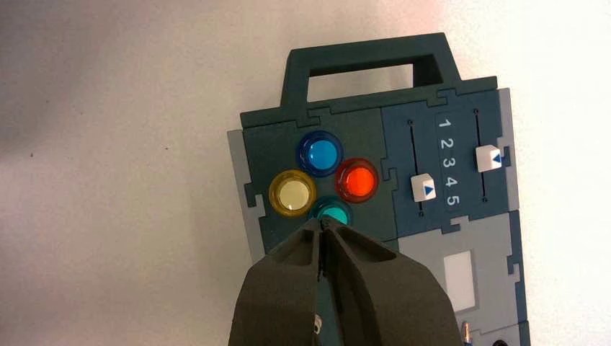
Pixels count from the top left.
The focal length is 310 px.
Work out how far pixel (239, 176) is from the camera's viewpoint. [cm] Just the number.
21
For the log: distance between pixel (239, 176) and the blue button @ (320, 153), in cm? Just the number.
6
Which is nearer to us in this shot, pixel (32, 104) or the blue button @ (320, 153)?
blue button @ (320, 153)
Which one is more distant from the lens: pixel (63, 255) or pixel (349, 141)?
pixel (63, 255)
